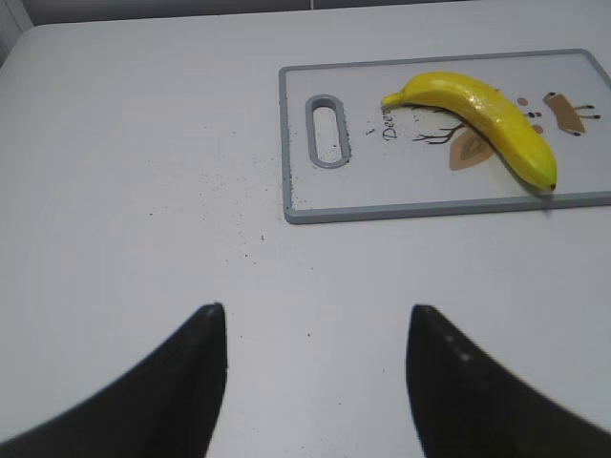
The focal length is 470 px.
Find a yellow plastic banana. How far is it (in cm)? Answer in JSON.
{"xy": [456, 93], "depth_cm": 47.2}
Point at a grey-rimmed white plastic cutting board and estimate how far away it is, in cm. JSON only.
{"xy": [399, 176], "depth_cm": 44.9}
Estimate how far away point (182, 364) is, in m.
0.087
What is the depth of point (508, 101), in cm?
45.4
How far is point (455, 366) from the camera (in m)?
0.087
